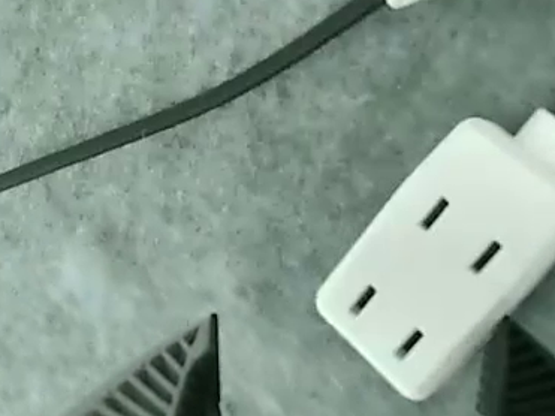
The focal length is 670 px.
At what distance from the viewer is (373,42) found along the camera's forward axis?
0.152 meters

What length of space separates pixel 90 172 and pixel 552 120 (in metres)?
0.128

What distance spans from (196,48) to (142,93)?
2.1 centimetres

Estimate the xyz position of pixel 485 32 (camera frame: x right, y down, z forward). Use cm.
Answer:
(4.3, -3.6, 13.9)

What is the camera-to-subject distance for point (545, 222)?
11.3cm

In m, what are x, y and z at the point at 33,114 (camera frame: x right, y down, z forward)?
(-0.074, -0.028, 0.208)

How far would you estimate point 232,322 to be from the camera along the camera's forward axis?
6.56 inches

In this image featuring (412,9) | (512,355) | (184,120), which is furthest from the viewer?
(184,120)

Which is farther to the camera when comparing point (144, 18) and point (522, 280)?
point (144, 18)

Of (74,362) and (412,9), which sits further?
(74,362)

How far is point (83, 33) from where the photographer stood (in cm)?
19.9

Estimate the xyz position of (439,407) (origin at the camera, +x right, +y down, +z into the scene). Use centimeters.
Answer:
(3.4, 4.2, 13.9)

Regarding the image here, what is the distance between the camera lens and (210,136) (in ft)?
0.569

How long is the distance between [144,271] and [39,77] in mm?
72

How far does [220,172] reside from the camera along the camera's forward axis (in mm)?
171

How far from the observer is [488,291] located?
0.117 meters

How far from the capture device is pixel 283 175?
0.161 meters

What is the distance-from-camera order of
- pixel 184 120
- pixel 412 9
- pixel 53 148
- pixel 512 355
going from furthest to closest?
pixel 53 148, pixel 184 120, pixel 412 9, pixel 512 355

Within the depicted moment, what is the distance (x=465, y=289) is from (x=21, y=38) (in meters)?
0.160

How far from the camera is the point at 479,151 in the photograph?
0.119m

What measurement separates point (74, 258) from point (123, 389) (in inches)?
3.96

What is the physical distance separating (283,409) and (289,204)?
0.159 ft

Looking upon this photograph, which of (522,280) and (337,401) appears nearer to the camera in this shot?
(522,280)
